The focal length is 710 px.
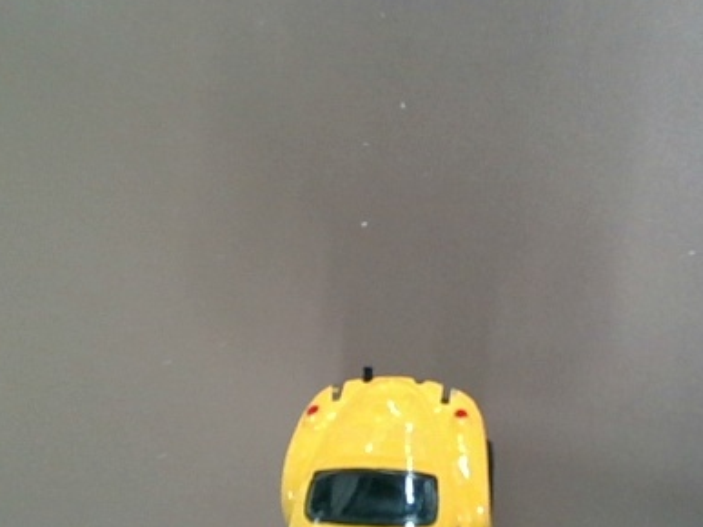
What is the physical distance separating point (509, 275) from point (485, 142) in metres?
0.045

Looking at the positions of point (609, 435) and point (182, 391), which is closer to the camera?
point (609, 435)

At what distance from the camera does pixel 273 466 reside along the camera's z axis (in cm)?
25.2

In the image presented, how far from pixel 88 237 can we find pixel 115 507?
0.104 metres

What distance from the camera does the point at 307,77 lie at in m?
0.260

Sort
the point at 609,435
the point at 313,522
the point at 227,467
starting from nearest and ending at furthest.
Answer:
the point at 313,522
the point at 609,435
the point at 227,467

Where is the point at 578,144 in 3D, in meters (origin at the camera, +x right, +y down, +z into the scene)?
(0.074, -0.039, 0.227)

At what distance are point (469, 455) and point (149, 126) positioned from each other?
19.2 centimetres

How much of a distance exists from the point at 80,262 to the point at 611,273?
19.8 centimetres

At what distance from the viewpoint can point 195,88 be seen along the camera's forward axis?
0.902 feet

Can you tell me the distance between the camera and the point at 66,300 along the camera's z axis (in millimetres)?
286

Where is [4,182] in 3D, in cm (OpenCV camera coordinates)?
(-13.6, -3.1, 29.9)

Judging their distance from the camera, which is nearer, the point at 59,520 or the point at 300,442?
the point at 300,442

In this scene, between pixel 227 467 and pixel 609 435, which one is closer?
pixel 609 435

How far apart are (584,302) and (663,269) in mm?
27

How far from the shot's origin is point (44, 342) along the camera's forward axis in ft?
0.944

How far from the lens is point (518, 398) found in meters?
0.226

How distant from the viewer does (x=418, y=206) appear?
24.3cm

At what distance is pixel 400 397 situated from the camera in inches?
5.86

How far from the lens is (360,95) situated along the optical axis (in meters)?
0.253

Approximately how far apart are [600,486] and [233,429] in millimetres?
131

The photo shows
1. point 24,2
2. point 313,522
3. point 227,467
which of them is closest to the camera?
point 313,522

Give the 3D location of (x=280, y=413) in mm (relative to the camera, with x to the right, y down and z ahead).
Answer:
(-25, 54, 253)
